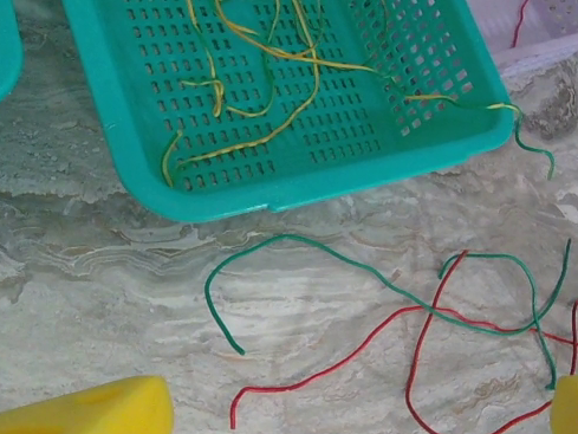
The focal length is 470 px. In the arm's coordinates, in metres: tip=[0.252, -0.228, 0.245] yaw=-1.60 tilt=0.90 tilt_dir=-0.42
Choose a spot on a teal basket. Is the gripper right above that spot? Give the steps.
Teal basket: pixel (361, 138)
Spot straight below the gripper: (201, 403)
Error right in the picture: about 0.105 m
Error up in the picture: about 0.210 m
Picture right, in the arm's axes = (cos(yaw), sin(yaw)) = (cos(-1.60), sin(-1.60)) = (-0.029, -1.000)
Picture up, in the arm's axes = (-sin(yaw), cos(yaw)) = (1.000, -0.029)
Move = error right * picture right + error up * picture up = 0.105 * (-0.029, -1.000) + 0.210 * (1.000, -0.029) = (0.207, -0.111) m
Target = tip + move = (0.252, -0.228) + (0.207, -0.111) = (0.459, -0.339) m
Distance to move = sqrt(0.207^2 + (-0.111)^2) = 0.235 m
Lined up (within 0.02 m)? 0.235 >= 0.02, so no
